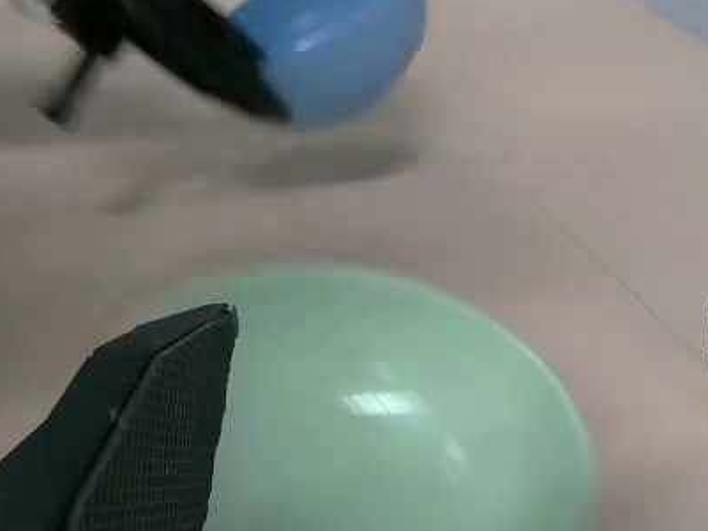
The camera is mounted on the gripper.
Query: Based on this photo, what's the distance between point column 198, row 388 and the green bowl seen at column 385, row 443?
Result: 173 mm.
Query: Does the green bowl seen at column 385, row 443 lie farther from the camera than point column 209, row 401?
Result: Yes.
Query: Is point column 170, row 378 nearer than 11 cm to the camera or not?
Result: Yes.
